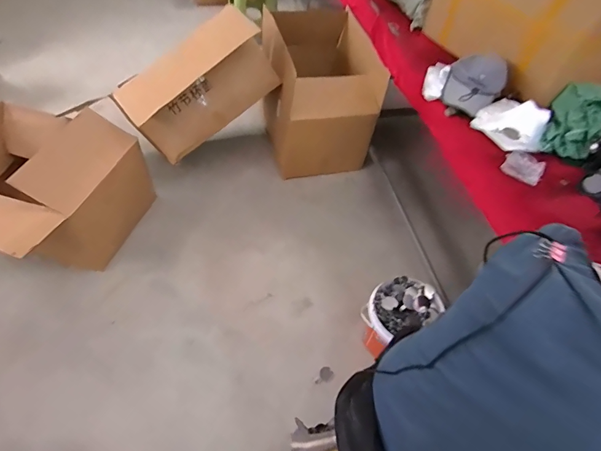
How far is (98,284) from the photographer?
4.977 ft

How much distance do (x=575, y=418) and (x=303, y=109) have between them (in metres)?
1.412

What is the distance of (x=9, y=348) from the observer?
1.446 metres

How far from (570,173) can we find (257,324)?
1171 mm

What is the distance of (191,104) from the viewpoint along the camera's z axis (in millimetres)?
1522

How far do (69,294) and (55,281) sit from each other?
0.236ft

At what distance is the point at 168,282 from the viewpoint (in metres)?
1.564

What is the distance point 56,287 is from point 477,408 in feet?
5.037

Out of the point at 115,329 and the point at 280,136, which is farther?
the point at 280,136

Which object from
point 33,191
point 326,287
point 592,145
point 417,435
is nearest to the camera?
point 417,435

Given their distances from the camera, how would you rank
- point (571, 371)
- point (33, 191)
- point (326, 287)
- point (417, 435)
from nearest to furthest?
1. point (571, 371)
2. point (417, 435)
3. point (33, 191)
4. point (326, 287)

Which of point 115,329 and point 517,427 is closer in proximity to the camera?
point 517,427

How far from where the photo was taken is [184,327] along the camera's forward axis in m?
1.519

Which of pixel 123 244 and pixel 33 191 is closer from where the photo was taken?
pixel 33 191

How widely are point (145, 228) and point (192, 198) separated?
23.9 centimetres

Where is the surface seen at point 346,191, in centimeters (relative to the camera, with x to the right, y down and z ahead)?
(22.4, -16.7, 185.2)

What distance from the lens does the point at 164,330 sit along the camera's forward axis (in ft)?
4.954

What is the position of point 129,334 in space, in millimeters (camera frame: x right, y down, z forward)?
(-671, 428, 1484)

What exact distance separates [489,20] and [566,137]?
58.0 cm

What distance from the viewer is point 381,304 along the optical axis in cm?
130.9

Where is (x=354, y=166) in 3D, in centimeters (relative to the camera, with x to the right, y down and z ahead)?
(27.8, -30.4, 193.8)

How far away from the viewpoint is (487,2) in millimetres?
1353

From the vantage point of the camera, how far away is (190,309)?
1.536m
